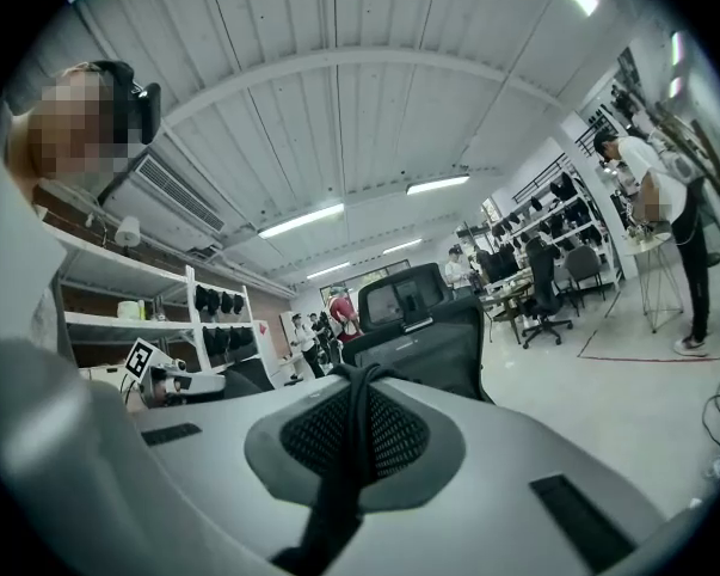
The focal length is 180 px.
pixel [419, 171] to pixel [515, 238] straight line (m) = 2.31
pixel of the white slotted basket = Not visible
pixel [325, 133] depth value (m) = 1.53
